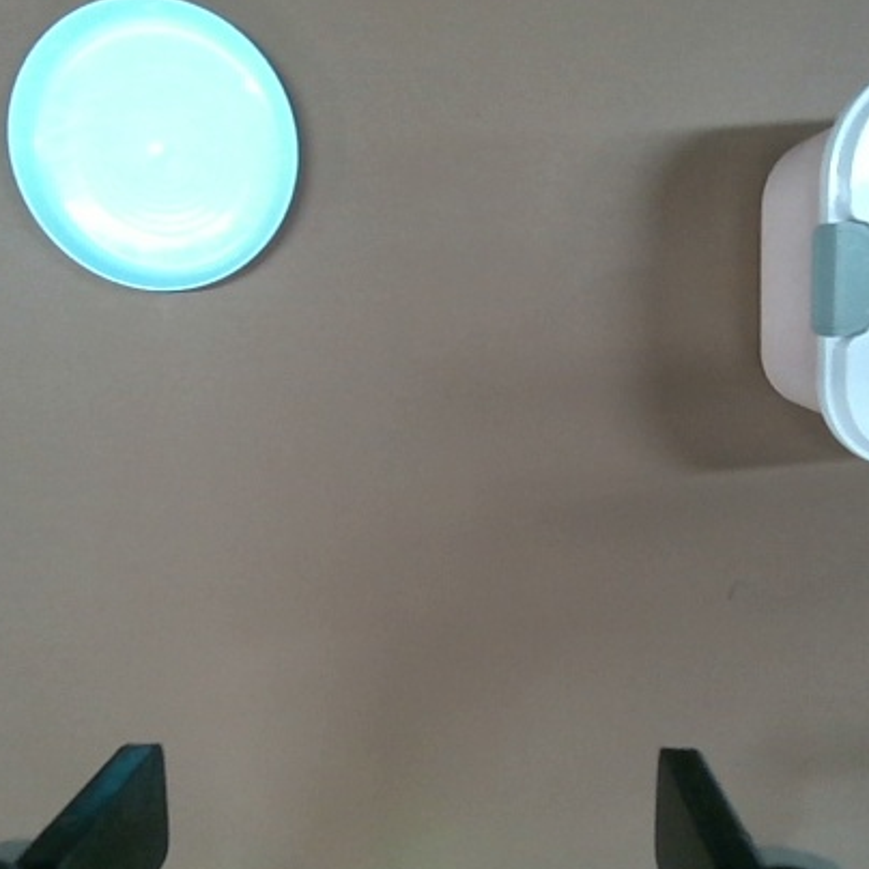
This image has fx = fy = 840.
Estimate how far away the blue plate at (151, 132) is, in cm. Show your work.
True span ≈ 18.6 cm
Edges: (9, 141), (297, 141)
Span in the image = 297 - 9 = 288 px
Depth = focal length * true span / span in the image = 840 * 18.6 / 288 = 54.3 cm
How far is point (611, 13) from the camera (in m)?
0.580
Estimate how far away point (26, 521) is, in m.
0.606
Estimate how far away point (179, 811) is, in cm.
67.1
